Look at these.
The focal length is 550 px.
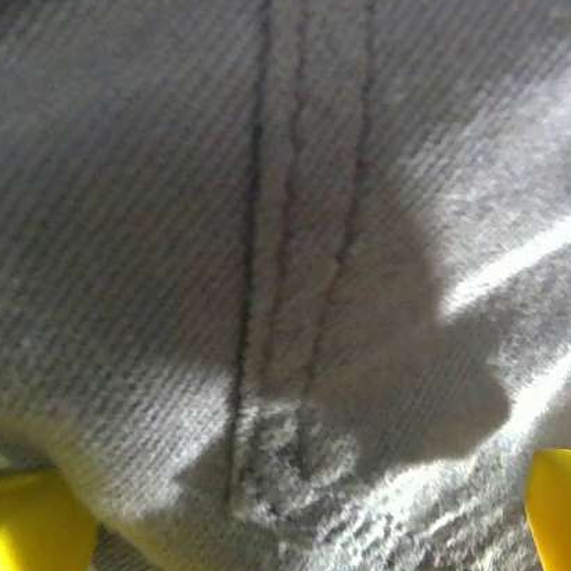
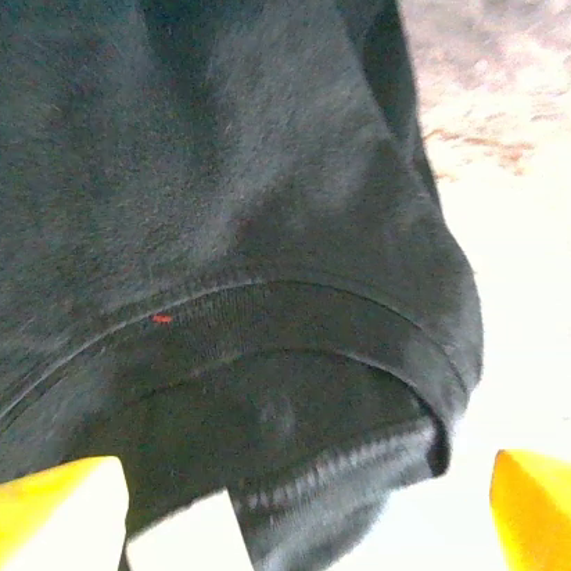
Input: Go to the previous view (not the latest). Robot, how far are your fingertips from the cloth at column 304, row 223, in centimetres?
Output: approx 4.6 centimeters
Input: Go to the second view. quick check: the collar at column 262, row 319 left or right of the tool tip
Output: Left, I think.
